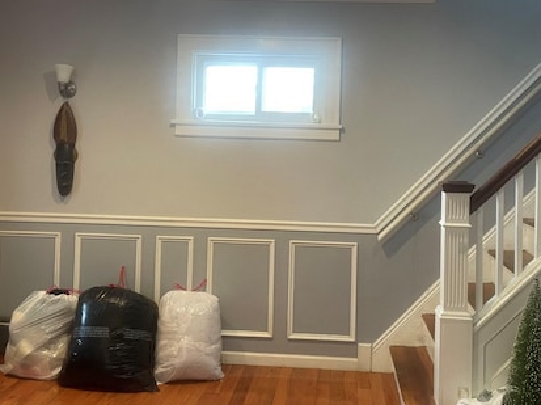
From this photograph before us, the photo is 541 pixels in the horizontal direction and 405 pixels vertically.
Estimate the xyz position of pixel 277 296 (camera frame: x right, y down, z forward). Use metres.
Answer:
(0.05, 0.61, 3.65)

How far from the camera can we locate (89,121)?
369 cm

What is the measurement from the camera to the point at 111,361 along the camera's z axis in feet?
10.7

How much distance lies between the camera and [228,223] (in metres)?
3.65

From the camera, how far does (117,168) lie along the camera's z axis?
12.2 feet

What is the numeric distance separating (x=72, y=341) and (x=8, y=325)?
2.28ft

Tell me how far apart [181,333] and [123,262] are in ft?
2.24

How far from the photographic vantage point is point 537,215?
8.67 ft

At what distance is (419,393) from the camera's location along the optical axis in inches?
113

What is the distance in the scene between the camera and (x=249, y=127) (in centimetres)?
357

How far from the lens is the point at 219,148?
3.62m

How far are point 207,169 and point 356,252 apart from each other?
3.67ft

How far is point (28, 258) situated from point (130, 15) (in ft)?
5.82

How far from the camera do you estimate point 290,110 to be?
361 centimetres

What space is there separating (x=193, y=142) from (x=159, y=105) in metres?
0.34

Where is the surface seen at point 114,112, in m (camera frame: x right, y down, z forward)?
(-1.04, -0.61, 3.67)

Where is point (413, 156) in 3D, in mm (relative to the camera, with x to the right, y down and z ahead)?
(929, -299, 3512)

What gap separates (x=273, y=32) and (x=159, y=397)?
2.32 meters
